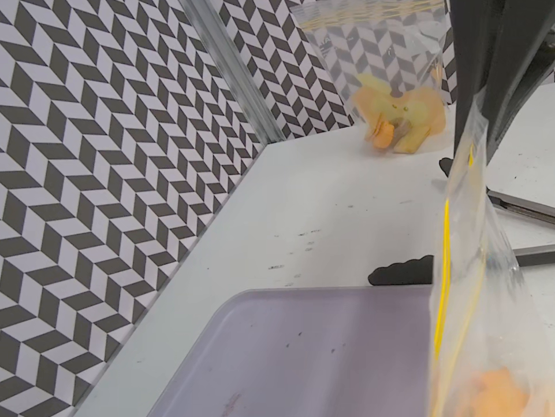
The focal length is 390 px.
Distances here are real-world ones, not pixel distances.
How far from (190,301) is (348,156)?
0.283 metres

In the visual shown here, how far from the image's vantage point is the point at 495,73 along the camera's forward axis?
0.145m

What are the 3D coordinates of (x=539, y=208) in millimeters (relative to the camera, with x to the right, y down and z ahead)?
(242, -2, 312)

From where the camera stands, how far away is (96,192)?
0.563m

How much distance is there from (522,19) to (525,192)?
271mm

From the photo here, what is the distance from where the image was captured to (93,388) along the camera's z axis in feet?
1.694

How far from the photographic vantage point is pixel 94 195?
56.1cm

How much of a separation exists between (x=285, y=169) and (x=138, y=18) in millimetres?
270

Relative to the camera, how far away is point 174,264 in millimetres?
622

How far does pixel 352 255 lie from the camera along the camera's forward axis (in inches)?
16.36

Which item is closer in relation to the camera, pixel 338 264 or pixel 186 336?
pixel 338 264

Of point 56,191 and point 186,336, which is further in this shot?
point 56,191

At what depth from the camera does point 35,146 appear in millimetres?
523

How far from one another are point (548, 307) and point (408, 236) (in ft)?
0.532

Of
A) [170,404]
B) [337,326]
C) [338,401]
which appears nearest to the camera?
[338,401]

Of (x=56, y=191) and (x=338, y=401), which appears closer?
(x=338, y=401)

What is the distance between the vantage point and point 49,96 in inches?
21.34

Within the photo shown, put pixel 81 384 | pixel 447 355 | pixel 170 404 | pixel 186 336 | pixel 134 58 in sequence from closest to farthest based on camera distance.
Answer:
1. pixel 447 355
2. pixel 170 404
3. pixel 186 336
4. pixel 81 384
5. pixel 134 58

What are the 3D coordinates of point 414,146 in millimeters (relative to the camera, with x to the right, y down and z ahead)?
(187, -80, 508)

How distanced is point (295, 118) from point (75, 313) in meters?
0.470

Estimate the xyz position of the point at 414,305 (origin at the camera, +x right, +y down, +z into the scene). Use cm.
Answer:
(11.9, 8.1, 32.0)

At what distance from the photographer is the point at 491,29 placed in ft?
0.477

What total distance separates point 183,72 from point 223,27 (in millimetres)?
117
